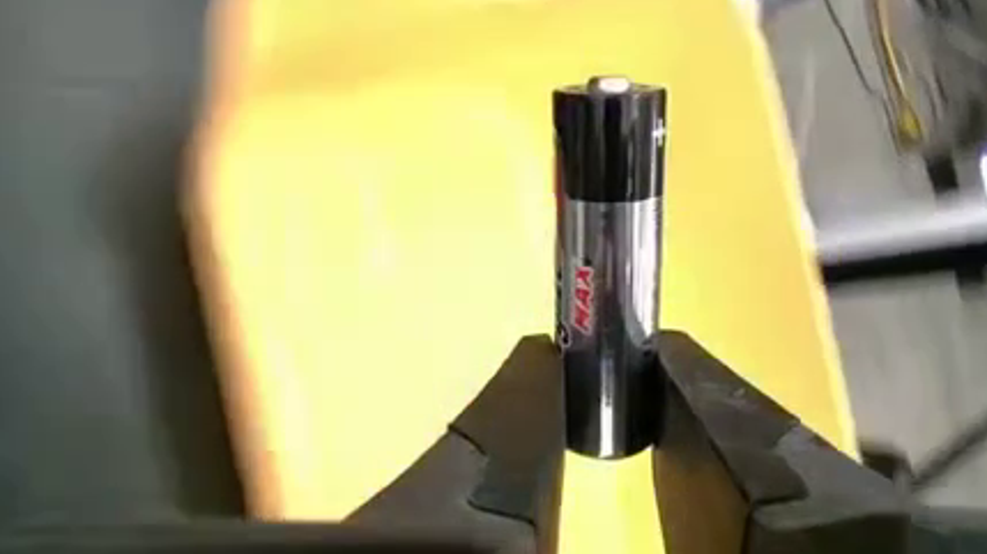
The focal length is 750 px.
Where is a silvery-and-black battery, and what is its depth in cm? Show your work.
Position in the image: (608, 251)
Endpoints: (609, 79), (609, 458)
Span in the image = 458 - 79 = 379 px
Actual span ≈ 4.9 cm
Depth = focal length × actual span / span in the image = 750 × 4.9 / 379 = 9.7 cm
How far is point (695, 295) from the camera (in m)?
0.301
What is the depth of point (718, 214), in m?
0.286
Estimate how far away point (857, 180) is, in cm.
220.2
